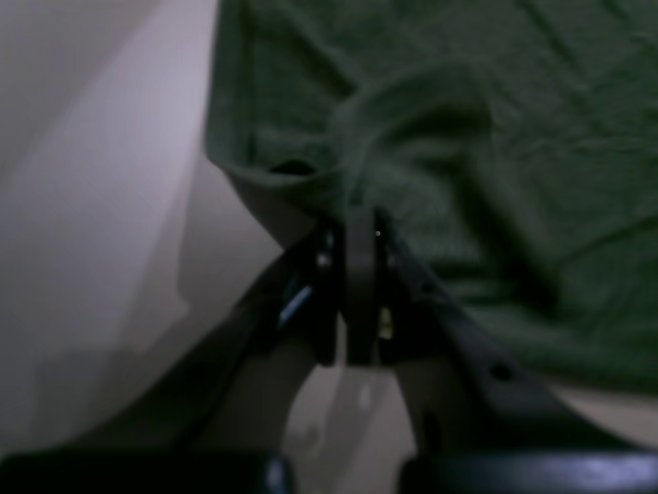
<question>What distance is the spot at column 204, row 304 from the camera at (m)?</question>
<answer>0.230 meters</answer>
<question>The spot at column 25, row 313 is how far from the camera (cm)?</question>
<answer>23.0 centimeters</answer>
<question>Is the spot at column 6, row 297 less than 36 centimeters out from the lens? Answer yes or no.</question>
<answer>yes</answer>
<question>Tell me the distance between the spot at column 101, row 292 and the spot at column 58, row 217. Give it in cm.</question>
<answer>5.2 centimeters</answer>
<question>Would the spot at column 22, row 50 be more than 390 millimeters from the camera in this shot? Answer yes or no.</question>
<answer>no</answer>
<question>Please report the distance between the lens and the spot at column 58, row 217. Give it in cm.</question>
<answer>23.4 centimeters</answer>
